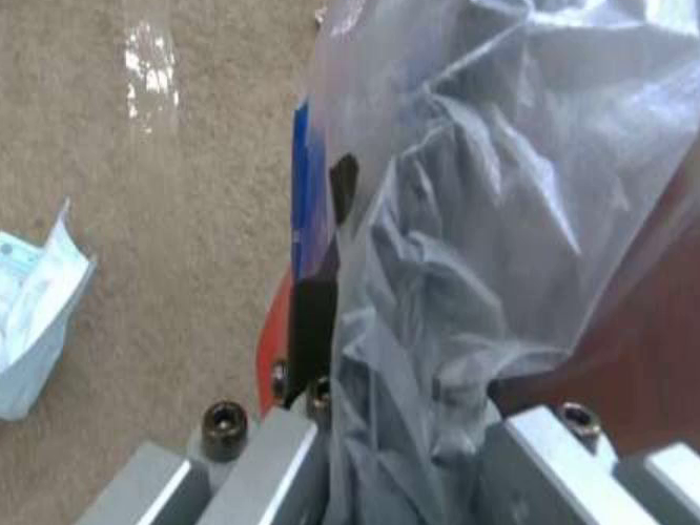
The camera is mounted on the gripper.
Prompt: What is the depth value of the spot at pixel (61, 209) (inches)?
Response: About 14.7 inches.

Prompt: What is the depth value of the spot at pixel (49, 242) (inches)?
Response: About 12.8 inches.

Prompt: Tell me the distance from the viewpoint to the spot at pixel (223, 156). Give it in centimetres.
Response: About 44.5 centimetres.

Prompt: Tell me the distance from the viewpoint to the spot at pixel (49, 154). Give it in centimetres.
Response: About 38.3 centimetres.

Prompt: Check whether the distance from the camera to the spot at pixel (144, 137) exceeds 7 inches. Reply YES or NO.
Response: YES.

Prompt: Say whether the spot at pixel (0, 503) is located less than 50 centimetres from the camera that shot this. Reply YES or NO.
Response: YES.

